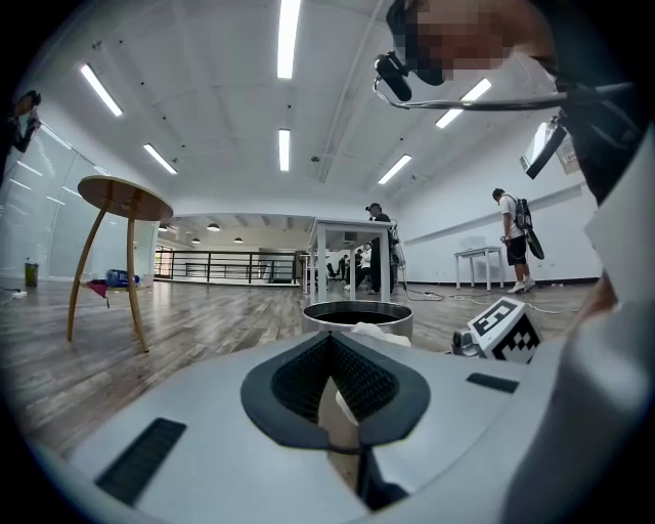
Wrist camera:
Of the pair pixel (467, 230) and pixel (189, 194), the one farther out is pixel (189, 194).
A string stretched from pixel (467, 230) to pixel (277, 201) would measure 5.22 meters.
Between pixel (401, 194) and pixel (422, 193), the one closer to the camera is pixel (422, 193).
In this image, the depth of pixel (277, 201) is roughly 4.43 meters.
